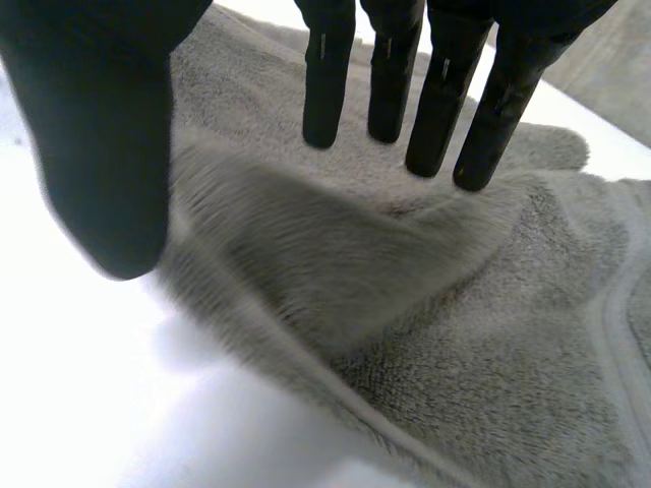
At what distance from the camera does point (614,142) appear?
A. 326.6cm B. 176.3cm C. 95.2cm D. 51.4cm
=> D
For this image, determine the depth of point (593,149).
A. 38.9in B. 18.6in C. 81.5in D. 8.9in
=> B
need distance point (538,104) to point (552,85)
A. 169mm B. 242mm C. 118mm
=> C
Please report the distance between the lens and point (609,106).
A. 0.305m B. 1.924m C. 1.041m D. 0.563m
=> D
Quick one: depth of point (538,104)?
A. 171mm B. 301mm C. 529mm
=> C
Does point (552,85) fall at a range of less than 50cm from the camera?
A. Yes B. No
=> B
